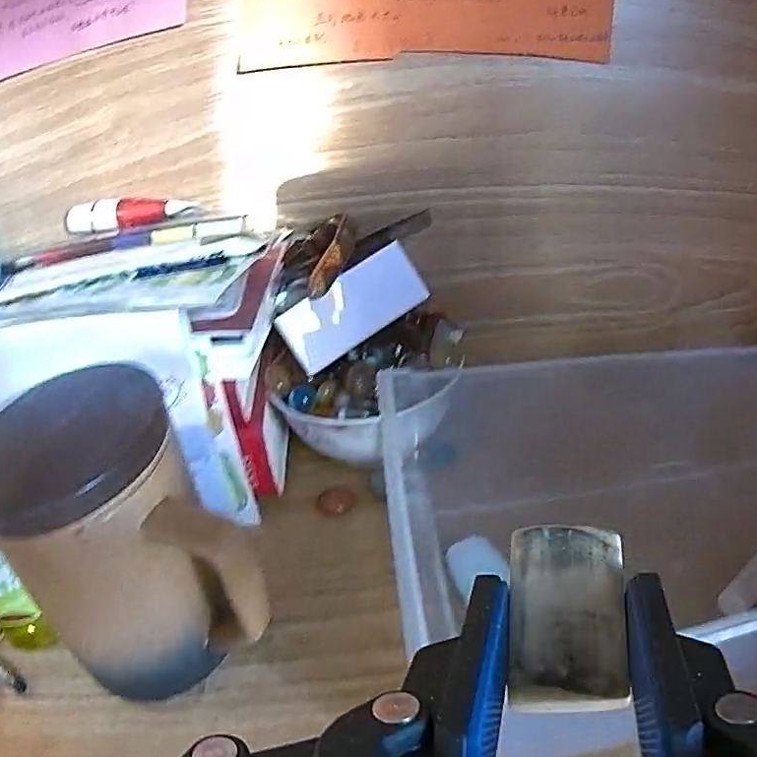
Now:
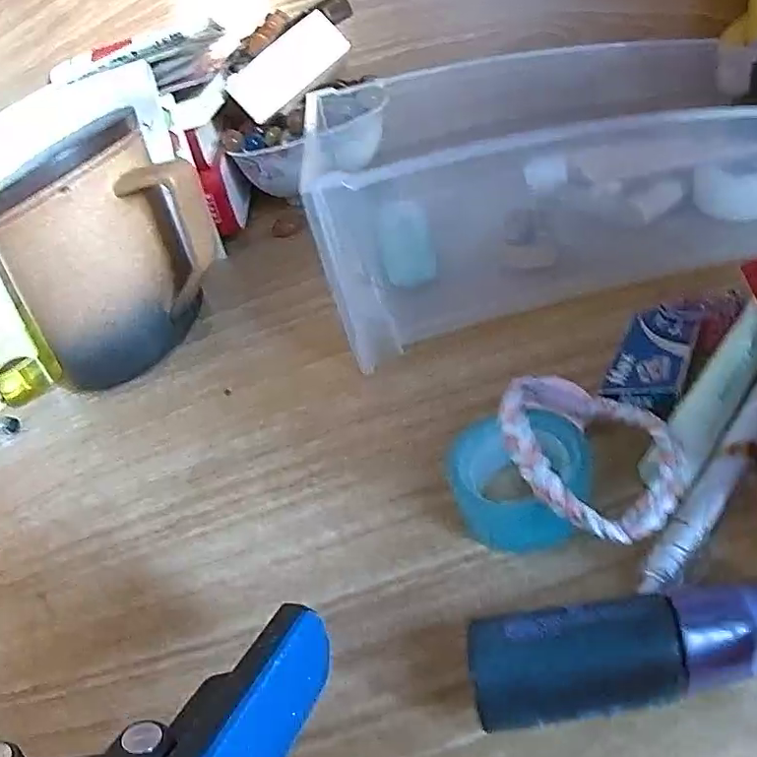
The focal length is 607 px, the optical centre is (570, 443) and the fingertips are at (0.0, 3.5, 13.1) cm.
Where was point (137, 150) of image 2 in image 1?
[170, 460]
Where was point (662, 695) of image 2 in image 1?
out of view
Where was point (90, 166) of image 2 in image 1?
[120, 499]
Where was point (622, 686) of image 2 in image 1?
out of view
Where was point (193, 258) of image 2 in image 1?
[235, 608]
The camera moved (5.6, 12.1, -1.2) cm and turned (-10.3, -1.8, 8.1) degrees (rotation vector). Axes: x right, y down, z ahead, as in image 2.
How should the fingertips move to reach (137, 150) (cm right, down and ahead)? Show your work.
Match in image 1: (170, 460)
Lens distortion: too large to triangulate
Depth by eye ≈ 18.8 cm
Right of the camera ≈ -18.6 cm
Down from the camera ≈ -12.6 cm
Offset = (right, down, depth) - fingertips = (-18.6, -12.6, 18.8) - (0.0, 3.5, 13.1) = (-18.6, -16.1, 5.7) cm
Between the fingers? no
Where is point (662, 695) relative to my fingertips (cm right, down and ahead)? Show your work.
Match in image 1: out of view, so can't triangulate
Depth by eye ≈ 11.8 cm
Right of the camera ≈ 1.9 cm
Down from the camera ≈ 5.3 cm
Offset = (right, down, depth) - fingertips = (1.9, 5.3, 11.8) - (0.0, 3.5, 13.1) = (1.9, 1.8, -1.3) cm
Between the fingers? maybe
